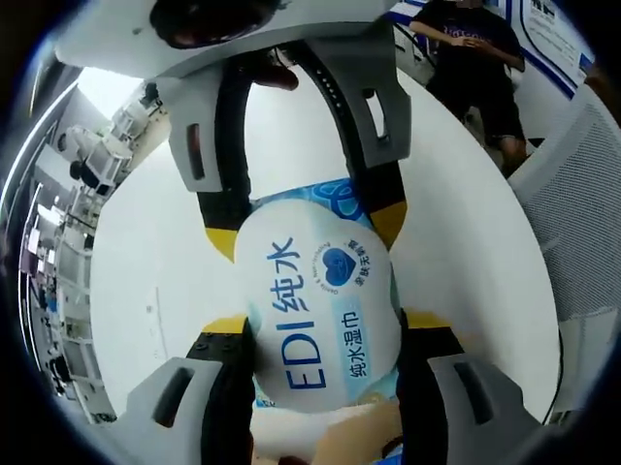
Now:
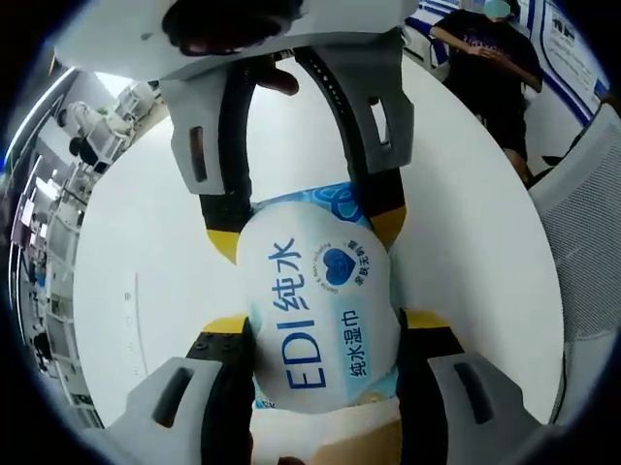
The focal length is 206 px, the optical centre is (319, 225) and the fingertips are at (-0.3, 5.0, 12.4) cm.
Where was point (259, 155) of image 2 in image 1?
[258, 158]
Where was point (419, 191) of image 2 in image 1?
[415, 187]
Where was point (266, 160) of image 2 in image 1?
[265, 161]
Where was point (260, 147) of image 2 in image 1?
[259, 150]
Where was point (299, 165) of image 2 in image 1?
[298, 165]
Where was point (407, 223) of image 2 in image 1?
[406, 220]
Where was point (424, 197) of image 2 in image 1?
[421, 194]
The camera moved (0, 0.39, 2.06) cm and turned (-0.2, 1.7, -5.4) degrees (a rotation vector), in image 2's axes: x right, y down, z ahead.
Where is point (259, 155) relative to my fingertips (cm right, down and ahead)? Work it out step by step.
Same point in image 1: (258, 158)
Lens distortion: small
Without the rotation = (258, 158) rotated by (0.2, -1.7, 5.4) degrees = (258, 151)
Shift in y = 151 − 155 = -4 px, too small to triangulate
Depth ≈ 24.5 cm
Right of the camera ≈ -7.7 cm
Down from the camera ≈ -8.9 cm
From the fingertips = (right, down, depth) − fingertips = (-7.7, -8.9, 24.5) − (-0.3, 5.0, 12.4) = (-7.4, -13.9, 12.1) cm
Between the fingers? no
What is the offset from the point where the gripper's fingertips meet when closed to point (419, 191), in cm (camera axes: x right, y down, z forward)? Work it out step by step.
Same point in image 1: (415, 187)
Lens distortion: small
Without the rotation = (415, 187) rotated by (0.2, -1.7, 5.4) degrees = (411, 196)
Shift in x = 411 − 419 = -8 px, too small to triangulate
Depth ≈ 18.9 cm
Right of the camera ≈ 10.1 cm
Down from the camera ≈ -3.4 cm
From the fingertips = (right, down, depth) − fingertips = (10.1, -3.4, 18.9) − (-0.3, 5.0, 12.4) = (10.4, -8.4, 6.5) cm
Between the fingers? no
